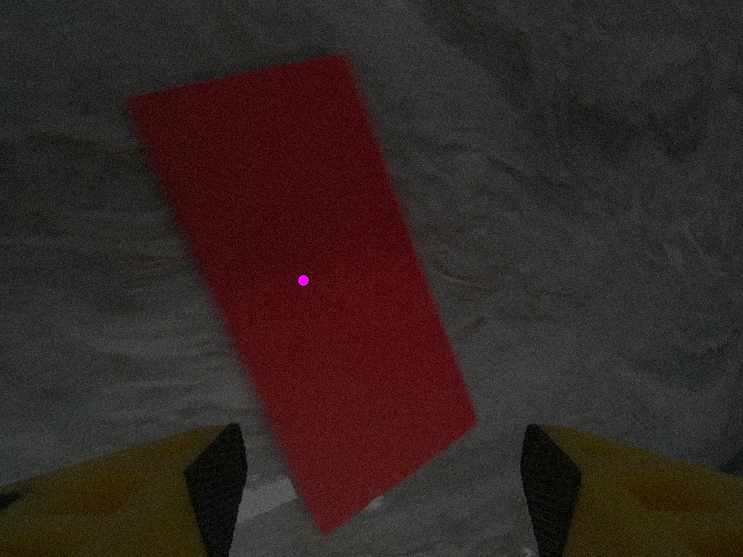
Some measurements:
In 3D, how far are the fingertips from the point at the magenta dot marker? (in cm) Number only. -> 11.3
